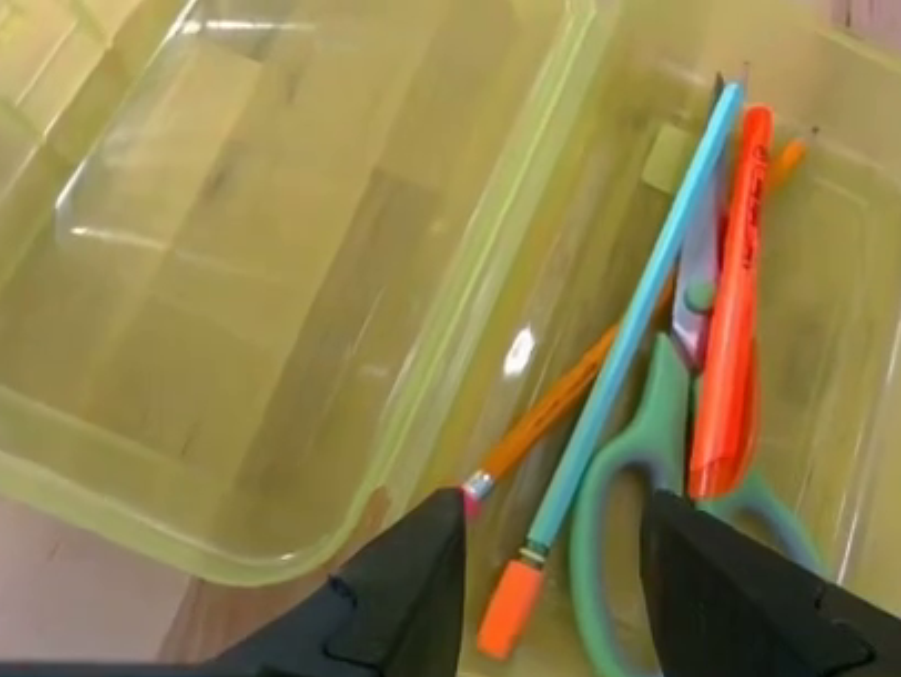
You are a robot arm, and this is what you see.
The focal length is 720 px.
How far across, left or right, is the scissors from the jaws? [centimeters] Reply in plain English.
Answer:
That's 3.0 centimeters to the right.
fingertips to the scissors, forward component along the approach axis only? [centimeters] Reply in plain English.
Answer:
8.9 centimeters forward.
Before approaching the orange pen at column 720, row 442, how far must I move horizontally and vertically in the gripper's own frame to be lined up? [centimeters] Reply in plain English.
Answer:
Go 4.8 centimeters to the right and 2.1 centimeters down.
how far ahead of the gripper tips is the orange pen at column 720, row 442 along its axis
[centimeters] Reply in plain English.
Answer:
Looks like 8.1 centimeters.
